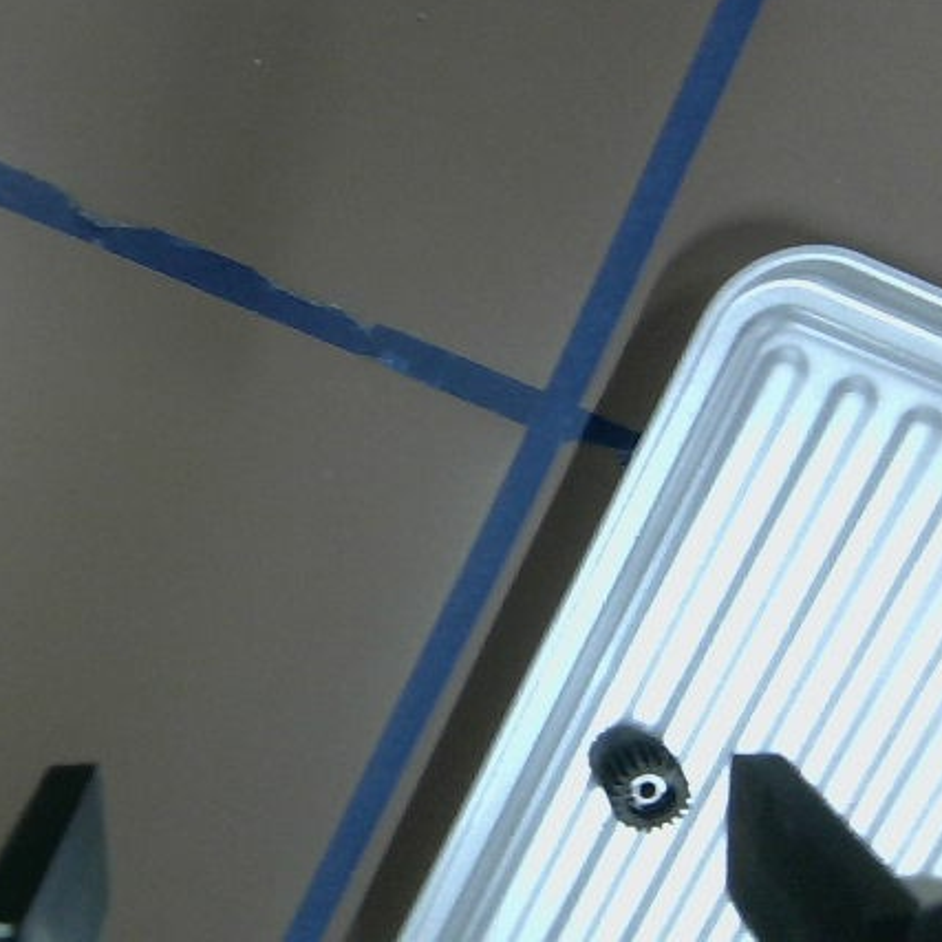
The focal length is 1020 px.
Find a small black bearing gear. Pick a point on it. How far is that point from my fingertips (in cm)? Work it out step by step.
Where the fingertips would meet: at (411, 789), depth ≈ 16.0 cm
Small black bearing gear: at (634, 766), depth ≈ 26.5 cm
Ahead = object depth - fingertip depth = 26.5 - 16.0 = 10.5 cm
Right of the fingertips ≈ 6.5 cm
Down from the fingertips ≈ 3.4 cm
Total distance = √(ahead² + right² + down²) = √(10.5² + 6.5² + 3.4²) = 12.8 cm
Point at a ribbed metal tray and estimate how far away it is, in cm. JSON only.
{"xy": [801, 587], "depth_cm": 26.6}
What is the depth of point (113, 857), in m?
0.281
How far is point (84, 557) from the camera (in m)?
0.265
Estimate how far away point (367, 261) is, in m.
0.251
